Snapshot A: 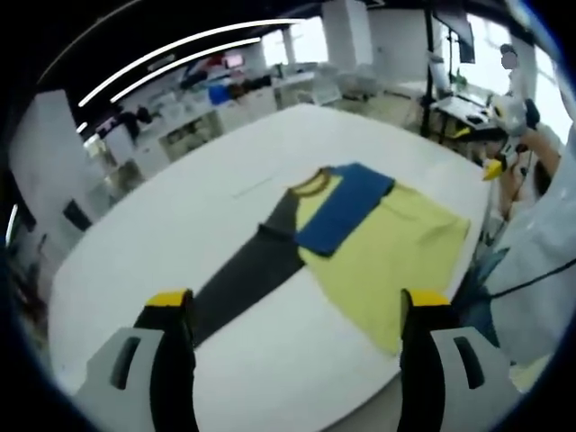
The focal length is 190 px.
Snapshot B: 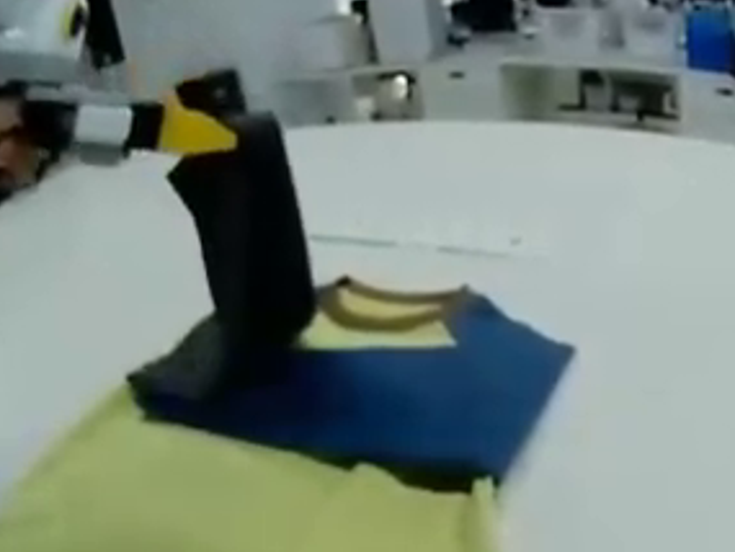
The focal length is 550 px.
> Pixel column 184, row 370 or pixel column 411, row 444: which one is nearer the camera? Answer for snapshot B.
Pixel column 411, row 444 is closer to the camera.
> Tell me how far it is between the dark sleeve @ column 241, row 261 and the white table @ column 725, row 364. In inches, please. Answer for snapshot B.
About 13.9 inches apart.
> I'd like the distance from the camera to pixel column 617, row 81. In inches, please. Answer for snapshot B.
Depth: 156.8 inches.
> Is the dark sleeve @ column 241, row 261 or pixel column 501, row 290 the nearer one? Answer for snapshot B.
The dark sleeve @ column 241, row 261 is closer to the camera.
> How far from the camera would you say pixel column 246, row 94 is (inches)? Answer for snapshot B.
It's 116.7 inches away.
